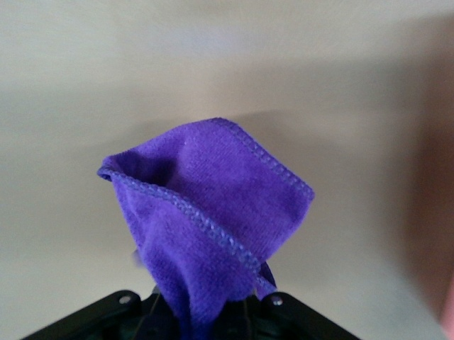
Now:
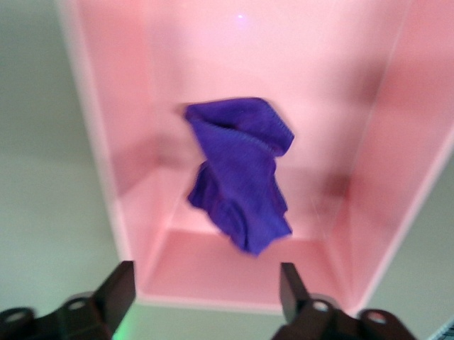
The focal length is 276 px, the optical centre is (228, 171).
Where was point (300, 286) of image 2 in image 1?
on the gripper
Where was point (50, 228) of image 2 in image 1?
out of view
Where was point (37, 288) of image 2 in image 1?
out of view
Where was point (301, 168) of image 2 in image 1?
out of view
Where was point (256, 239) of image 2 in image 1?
out of view
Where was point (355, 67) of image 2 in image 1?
out of view
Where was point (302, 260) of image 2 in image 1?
out of view
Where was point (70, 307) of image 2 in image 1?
on the gripper
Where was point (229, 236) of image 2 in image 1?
out of view
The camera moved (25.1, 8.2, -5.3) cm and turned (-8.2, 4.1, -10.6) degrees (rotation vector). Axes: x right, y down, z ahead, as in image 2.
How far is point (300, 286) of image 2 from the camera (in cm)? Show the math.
In image 1: it moves with the camera, so can't triangulate
Depth by eye ≈ 12.3 cm
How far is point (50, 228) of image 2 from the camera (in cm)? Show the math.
In image 1: out of view, so can't triangulate
Depth by eye ≈ 38.0 cm
